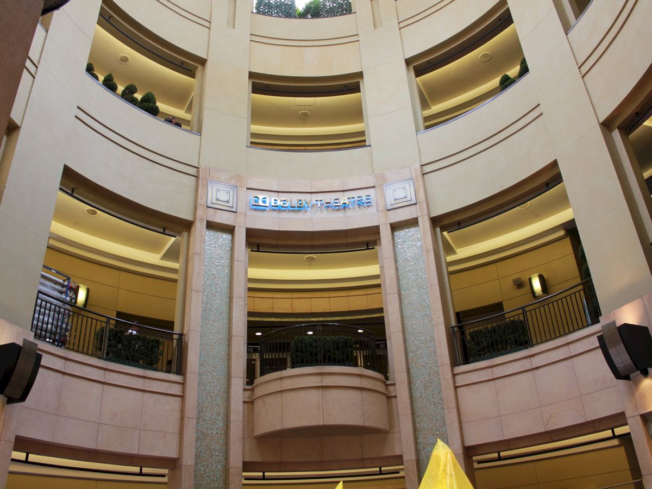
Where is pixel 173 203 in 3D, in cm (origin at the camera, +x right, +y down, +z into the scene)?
(-353, -95, 1300)

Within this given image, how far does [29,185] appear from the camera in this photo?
980cm

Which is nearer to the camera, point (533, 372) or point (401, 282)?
point (533, 372)

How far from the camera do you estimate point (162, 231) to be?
1322 cm

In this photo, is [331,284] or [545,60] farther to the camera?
[331,284]

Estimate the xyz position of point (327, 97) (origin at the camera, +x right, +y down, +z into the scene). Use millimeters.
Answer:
(58, -4503, 17266)

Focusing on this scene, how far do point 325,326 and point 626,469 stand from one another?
7698 mm

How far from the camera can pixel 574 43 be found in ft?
37.4

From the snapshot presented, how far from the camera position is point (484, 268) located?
57.1 ft

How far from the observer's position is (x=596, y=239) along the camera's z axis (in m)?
10.1

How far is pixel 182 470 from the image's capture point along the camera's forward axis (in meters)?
10.6

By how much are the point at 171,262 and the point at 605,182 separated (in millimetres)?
12192

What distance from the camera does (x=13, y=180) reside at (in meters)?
9.48

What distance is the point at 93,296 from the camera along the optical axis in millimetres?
15930

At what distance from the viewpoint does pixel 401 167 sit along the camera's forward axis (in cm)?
1421

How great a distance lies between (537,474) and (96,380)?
35.6ft

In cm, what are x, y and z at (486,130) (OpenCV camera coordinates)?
(380, -269, 1332)

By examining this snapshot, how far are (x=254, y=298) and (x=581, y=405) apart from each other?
10.4 metres

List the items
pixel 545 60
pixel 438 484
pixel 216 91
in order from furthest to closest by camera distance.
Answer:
pixel 216 91 → pixel 545 60 → pixel 438 484

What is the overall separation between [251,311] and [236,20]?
858 cm

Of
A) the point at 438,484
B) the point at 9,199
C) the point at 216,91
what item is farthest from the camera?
the point at 216,91

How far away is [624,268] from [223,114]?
991 cm

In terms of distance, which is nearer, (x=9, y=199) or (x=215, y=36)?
(x=9, y=199)
